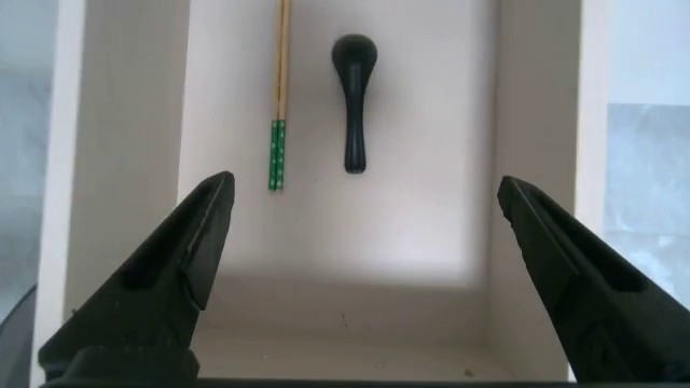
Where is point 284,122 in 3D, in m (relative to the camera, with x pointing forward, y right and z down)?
(0.380, -0.063, -0.078)

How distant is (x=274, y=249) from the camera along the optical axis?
1.246 feet

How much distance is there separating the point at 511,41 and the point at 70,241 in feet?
1.322

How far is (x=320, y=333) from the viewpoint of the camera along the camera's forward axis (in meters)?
0.384

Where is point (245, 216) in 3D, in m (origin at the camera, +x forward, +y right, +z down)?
(0.382, -0.105, 0.023)

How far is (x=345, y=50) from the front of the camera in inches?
13.90

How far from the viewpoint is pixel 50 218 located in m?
0.234

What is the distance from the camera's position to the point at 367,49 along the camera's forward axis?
0.353 metres

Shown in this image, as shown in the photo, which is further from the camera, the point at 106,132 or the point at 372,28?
the point at 372,28

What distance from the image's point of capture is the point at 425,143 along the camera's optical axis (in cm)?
38.1

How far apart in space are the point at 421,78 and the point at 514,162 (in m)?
0.134

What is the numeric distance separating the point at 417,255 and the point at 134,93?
0.310 m

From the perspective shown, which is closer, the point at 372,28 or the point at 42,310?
the point at 42,310

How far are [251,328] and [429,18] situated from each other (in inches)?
15.21

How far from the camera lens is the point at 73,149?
0.238 meters

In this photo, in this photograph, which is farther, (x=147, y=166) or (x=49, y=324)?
(x=147, y=166)

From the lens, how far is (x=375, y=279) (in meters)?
0.379

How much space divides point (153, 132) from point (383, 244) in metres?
0.253

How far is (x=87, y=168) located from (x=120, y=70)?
8.6 cm

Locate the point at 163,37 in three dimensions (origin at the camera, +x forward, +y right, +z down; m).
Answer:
(0.337, -0.172, -0.153)

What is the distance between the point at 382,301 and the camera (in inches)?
14.97
